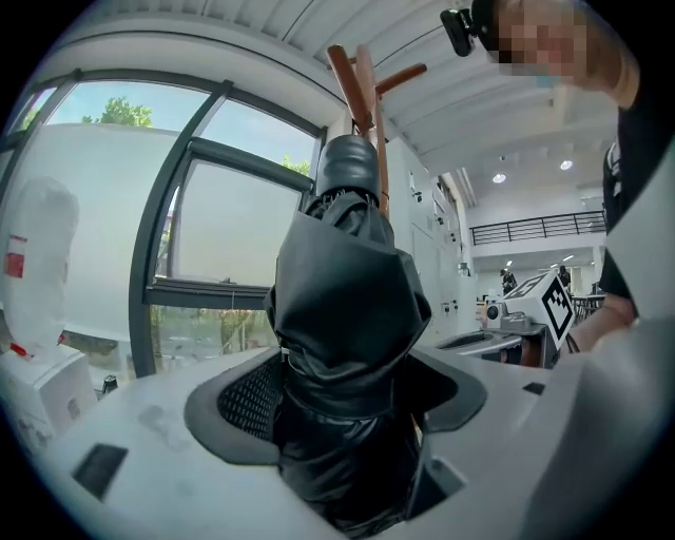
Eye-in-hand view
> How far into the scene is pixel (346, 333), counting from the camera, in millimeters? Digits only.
75
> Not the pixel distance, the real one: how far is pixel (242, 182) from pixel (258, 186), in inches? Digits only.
4.5
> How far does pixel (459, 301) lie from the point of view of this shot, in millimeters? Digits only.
988
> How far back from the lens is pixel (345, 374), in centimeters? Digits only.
7.4
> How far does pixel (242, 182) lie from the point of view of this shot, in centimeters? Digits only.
86.7
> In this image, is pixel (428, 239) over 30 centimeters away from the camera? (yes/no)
yes
